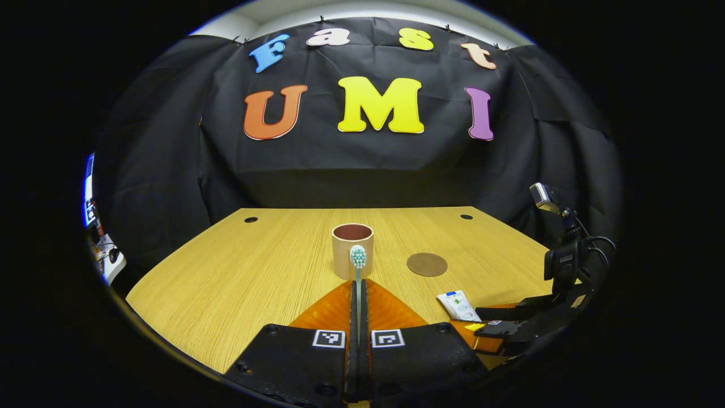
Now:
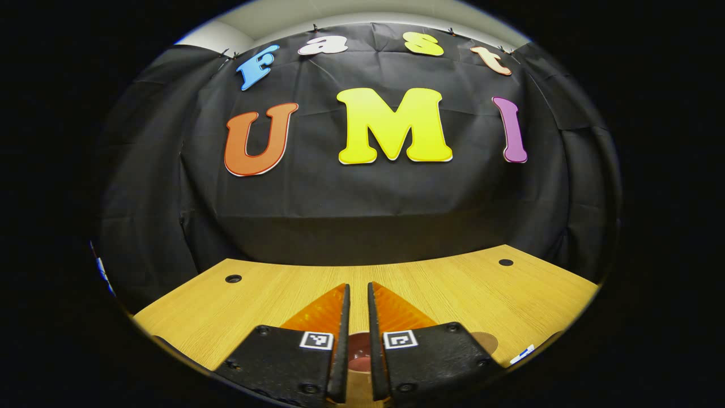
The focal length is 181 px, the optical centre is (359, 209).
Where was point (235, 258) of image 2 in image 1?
[248, 207]
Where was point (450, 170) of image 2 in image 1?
[421, 140]
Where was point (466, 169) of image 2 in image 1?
[434, 140]
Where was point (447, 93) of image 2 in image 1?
[428, 82]
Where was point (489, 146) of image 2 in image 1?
[456, 124]
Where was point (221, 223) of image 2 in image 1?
[240, 178]
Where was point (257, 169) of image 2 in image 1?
[273, 134]
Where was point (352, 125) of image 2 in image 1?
[349, 104]
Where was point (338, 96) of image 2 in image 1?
[339, 82]
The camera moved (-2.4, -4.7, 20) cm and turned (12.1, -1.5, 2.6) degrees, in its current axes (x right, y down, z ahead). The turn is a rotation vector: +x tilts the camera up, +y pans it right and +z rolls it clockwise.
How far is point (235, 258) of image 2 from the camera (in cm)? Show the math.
In image 1: (248, 207)
Lens distortion: too large to triangulate
Depth ≈ 57.0 cm
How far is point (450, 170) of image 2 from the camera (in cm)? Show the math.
In image 1: (421, 140)
Lens distortion: too large to triangulate
Depth ≈ 51.7 cm
